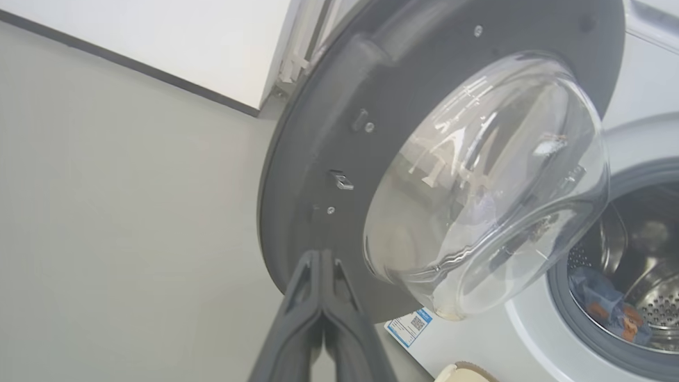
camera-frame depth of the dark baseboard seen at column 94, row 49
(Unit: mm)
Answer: 1265 mm
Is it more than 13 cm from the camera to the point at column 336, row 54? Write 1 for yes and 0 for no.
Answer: 1
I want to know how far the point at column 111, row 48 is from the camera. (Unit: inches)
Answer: 49.7 in
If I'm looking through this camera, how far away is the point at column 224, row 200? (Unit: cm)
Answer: 88.4 cm
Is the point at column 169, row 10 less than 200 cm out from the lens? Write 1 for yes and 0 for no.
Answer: 1
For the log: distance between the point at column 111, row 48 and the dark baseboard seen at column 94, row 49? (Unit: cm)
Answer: 6.8 cm
